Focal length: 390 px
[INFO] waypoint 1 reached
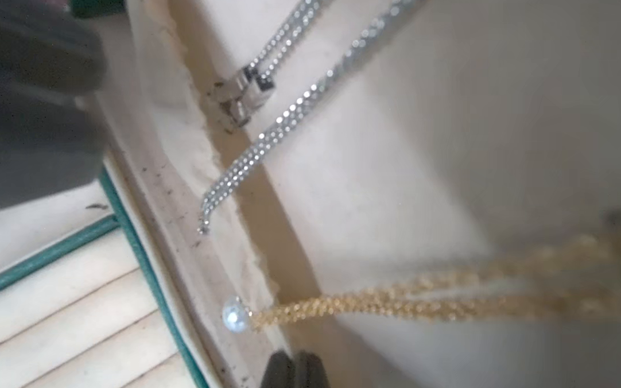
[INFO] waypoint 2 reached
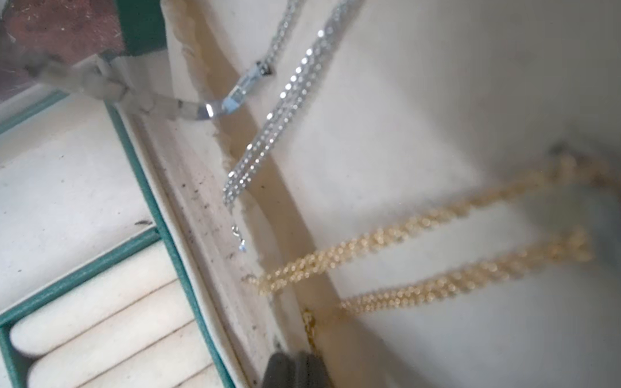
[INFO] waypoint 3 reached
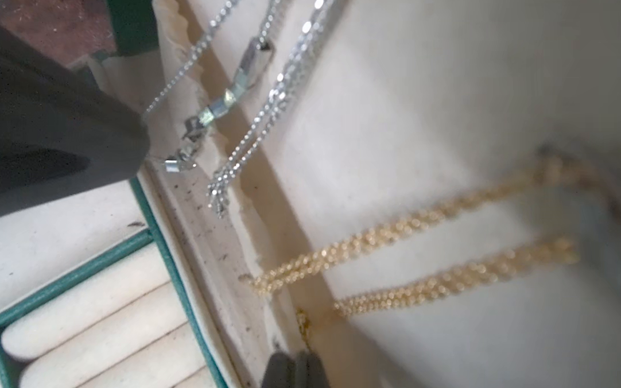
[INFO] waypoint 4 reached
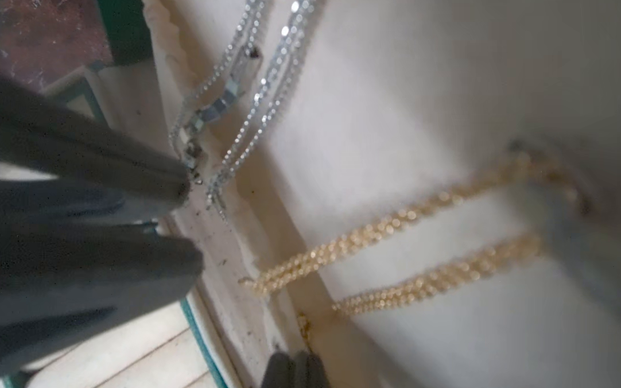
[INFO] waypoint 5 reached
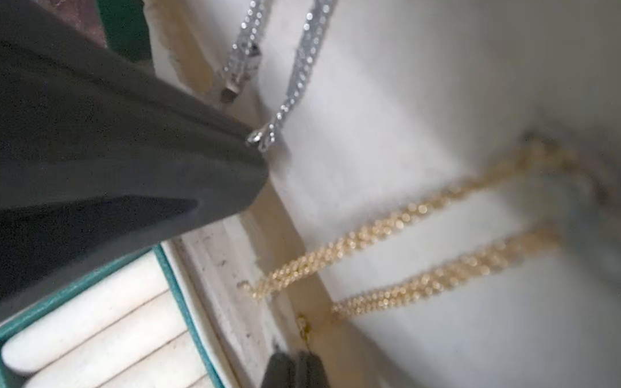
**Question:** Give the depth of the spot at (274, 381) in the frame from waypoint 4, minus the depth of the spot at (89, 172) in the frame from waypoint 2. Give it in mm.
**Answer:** -70 mm

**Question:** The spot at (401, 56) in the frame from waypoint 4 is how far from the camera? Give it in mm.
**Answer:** approximately 53 mm

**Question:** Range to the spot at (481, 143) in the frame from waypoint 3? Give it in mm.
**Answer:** approximately 52 mm

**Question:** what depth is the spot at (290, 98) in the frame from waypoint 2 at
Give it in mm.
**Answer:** approximately 80 mm

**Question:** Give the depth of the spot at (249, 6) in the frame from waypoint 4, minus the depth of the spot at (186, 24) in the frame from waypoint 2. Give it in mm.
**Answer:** -30 mm

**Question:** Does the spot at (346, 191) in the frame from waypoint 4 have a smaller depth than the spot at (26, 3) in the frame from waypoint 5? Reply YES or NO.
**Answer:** NO

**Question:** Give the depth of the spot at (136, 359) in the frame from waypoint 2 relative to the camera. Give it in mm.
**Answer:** approximately 145 mm

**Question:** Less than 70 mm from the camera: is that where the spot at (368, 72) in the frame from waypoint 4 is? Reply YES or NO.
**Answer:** YES

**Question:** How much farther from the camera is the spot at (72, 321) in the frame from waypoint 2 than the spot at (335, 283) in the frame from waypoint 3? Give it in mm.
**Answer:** 46 mm

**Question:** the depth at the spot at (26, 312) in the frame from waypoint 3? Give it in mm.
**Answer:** approximately 147 mm

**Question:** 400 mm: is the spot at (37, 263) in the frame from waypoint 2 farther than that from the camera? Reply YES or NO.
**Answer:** NO

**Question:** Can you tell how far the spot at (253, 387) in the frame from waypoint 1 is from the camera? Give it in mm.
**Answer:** approximately 127 mm

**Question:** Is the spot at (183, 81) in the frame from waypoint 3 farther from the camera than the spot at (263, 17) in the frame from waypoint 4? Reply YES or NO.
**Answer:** YES

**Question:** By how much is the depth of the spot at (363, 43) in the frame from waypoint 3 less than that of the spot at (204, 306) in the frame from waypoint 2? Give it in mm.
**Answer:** 71 mm

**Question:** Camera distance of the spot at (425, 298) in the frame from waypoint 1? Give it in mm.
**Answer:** approximately 74 mm

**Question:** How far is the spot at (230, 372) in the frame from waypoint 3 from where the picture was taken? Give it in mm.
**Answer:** approximately 132 mm

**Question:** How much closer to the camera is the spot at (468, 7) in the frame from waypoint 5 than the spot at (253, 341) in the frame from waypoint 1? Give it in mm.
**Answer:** 82 mm

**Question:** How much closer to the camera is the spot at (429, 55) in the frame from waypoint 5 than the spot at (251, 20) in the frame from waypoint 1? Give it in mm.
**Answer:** 29 mm

